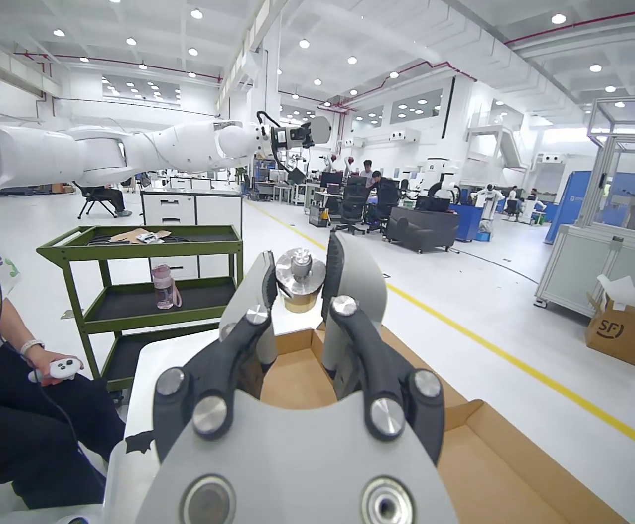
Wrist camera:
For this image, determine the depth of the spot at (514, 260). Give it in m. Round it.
3.44
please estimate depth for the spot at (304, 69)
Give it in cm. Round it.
591
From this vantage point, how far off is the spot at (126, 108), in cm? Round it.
618
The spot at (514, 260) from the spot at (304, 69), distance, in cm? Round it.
635
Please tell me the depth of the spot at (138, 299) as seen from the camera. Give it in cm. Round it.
118
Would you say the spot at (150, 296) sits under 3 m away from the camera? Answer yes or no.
yes
